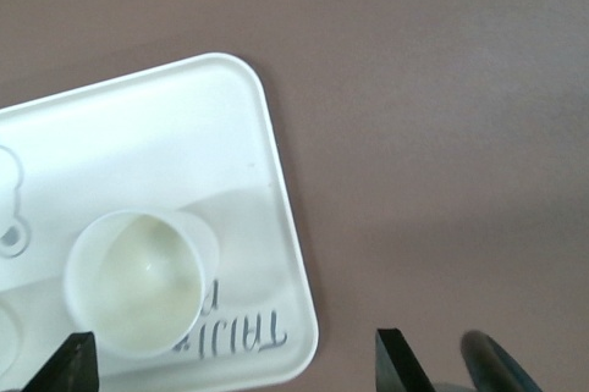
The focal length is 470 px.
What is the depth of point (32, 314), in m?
0.339
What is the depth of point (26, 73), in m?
0.336
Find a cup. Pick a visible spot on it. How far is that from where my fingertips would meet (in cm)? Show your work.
Where the fingertips would meet: at (235, 337), depth ~ 16.4 cm
Cup: at (143, 264), depth ~ 32.8 cm
Forward = object depth - fingertip depth = 32.8 - 16.4 = 16.4 cm
Right of the fingertips ~ -7.5 cm
Down from the fingertips ~ 0.9 cm
Straight-line distance = sqrt(forward**2 + right**2 + down**2) = sqrt(16.4**2 + (-7.5)**2 + 0.9**2) = 18.1 cm
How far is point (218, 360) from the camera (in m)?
0.323
